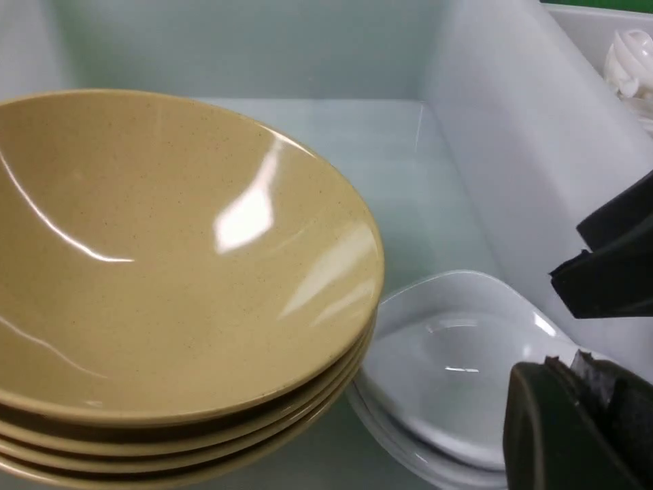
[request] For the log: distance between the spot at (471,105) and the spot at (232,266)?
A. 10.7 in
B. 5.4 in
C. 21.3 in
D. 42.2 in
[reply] A
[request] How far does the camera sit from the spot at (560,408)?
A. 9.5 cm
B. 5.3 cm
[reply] A
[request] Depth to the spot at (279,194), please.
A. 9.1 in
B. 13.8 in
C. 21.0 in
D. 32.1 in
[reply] B
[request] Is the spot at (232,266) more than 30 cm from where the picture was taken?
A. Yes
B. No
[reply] A
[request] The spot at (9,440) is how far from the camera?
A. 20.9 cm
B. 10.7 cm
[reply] A
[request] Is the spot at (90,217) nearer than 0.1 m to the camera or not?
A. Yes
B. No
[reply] B
